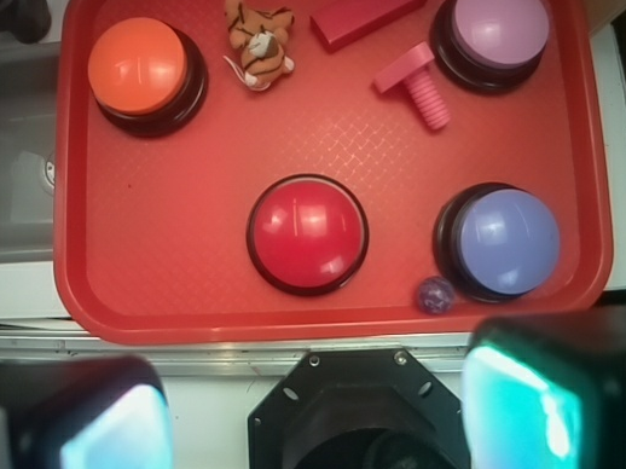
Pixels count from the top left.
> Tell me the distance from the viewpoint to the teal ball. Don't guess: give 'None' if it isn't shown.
None
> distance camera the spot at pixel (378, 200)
That's 29.9 cm.
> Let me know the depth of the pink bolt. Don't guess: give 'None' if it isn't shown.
I'd say 28.7 cm.
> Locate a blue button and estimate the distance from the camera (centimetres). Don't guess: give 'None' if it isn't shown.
(502, 241), 26.4 cm
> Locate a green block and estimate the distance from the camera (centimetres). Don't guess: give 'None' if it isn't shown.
None
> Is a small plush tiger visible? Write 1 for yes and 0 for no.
1
